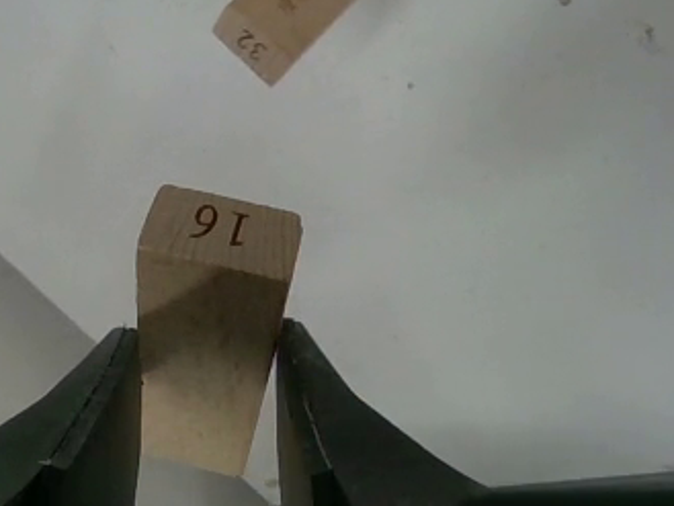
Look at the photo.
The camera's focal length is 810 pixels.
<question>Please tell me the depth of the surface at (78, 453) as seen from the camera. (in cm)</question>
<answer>8.4</answer>
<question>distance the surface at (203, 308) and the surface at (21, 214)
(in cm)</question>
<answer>49.7</answer>
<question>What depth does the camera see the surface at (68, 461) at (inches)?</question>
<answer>3.2</answer>
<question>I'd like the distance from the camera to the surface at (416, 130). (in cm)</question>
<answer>32.4</answer>
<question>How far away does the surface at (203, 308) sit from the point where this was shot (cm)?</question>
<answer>13.2</answer>
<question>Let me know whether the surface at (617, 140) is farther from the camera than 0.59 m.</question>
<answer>No</answer>
